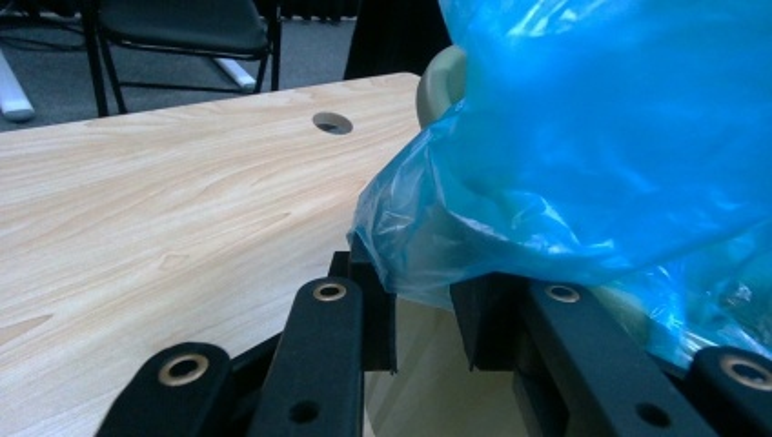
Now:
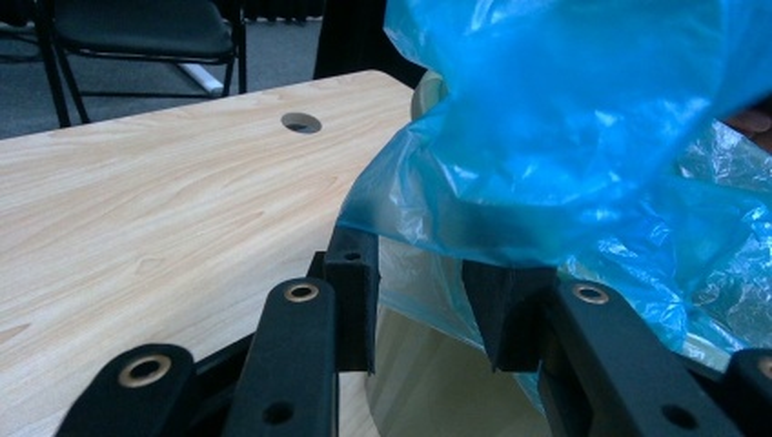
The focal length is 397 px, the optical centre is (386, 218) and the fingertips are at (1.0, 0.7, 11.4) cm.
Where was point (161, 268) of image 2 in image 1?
[185, 265]
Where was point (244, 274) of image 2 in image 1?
[268, 274]
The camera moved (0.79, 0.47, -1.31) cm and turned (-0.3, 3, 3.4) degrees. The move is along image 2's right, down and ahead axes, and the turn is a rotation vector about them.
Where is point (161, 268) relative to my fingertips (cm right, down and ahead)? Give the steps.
Match in image 1: (185, 265)
Lens distortion: small
Without the rotation = (185, 265) rotated by (0.3, -3, -3.4) degrees = (162, 277)
Shift in y = 277 - 268 = 9 px, too small to triangulate
Depth ~ 29.0 cm
Right of the camera ~ -16.6 cm
Down from the camera ~ 3.7 cm
From the fingertips = (right, down, depth) - fingertips = (-16.6, 3.7, 29.0) - (1.0, 0.7, 11.4) = (-17.6, 3.0, 17.6) cm
Is that point where the fingertips would close? no
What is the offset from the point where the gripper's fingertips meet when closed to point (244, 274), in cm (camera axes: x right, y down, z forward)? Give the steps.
Match in image 1: (268, 274)
Lens distortion: small
Without the rotation = (268, 274) rotated by (0.3, -3, -3.4) degrees = (249, 280)
Shift in y = 280 - 274 = 6 px, too small to triangulate
Depth ~ 30.7 cm
Right of the camera = (x - centre x) * depth / focal length = (244 - 386) * 30.7 / 397 = -11.0 cm
Down from the camera = (y - centre y) * depth / focal length = (274 - 218) * 30.7 / 397 = 4.3 cm
From the fingertips = (right, down, depth) - fingertips = (-11.0, 4.3, 30.7) - (1.0, 0.7, 11.4) = (-12.0, 3.6, 19.3) cm
Is that point where the fingertips would close? no
